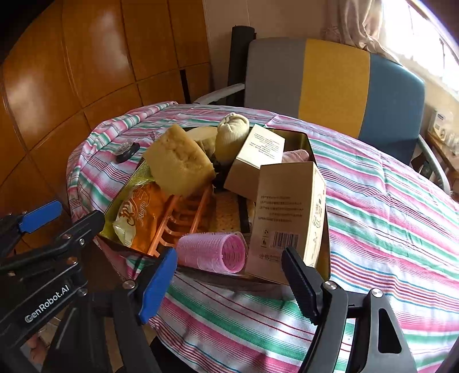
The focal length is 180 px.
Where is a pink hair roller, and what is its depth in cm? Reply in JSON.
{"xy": [219, 253], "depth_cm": 12.2}
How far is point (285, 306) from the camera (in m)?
0.150
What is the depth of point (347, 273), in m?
0.163
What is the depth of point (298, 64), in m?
0.688
